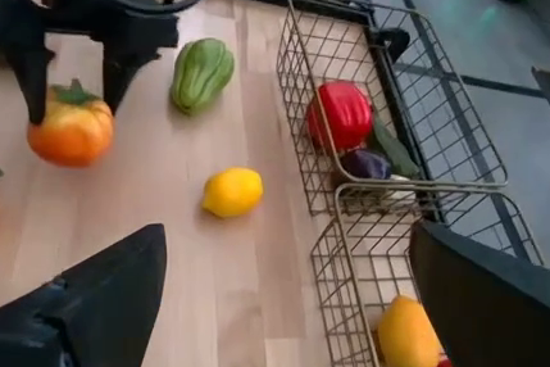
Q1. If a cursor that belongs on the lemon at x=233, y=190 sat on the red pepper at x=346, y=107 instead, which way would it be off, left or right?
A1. right

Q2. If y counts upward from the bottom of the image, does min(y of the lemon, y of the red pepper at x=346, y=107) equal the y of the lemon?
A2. yes

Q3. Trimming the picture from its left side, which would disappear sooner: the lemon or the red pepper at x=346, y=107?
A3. the lemon

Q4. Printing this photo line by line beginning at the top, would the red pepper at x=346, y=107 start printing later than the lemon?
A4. no

